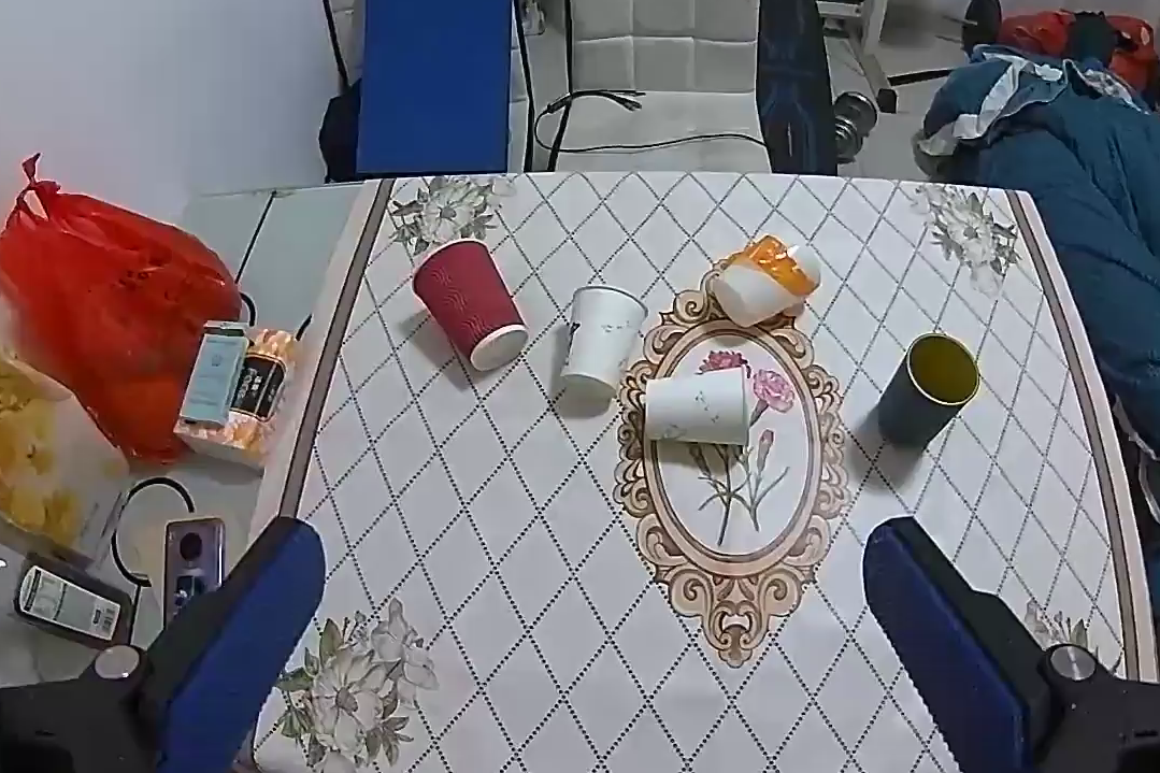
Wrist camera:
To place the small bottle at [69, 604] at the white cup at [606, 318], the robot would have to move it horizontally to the right in the image.
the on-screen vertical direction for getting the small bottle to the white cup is up
